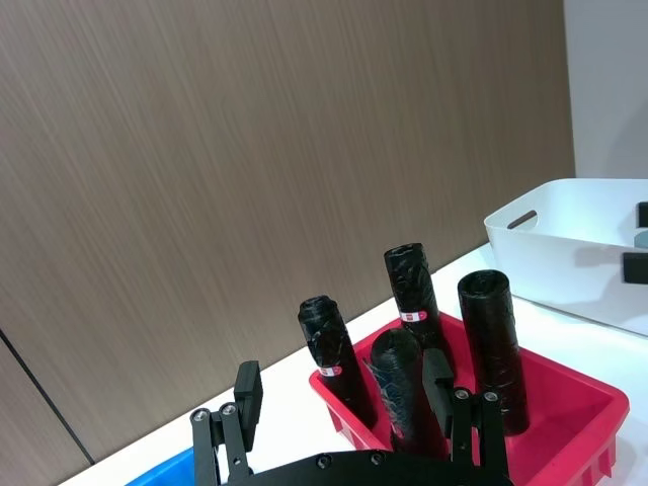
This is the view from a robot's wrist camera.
<question>Please report the distance between the lens and the point at [578, 217].</question>
<answer>0.650 m</answer>
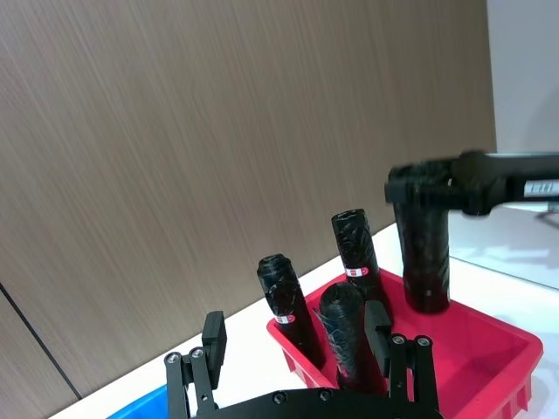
<question>Please report the distance between the lens and the point at [519, 320].</question>
<answer>0.423 m</answer>
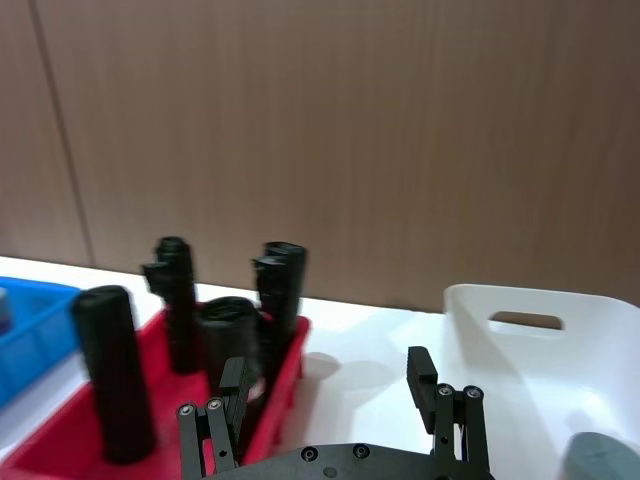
<question>Please report the distance between the lens and the point at [137, 243].</question>
<answer>0.654 m</answer>
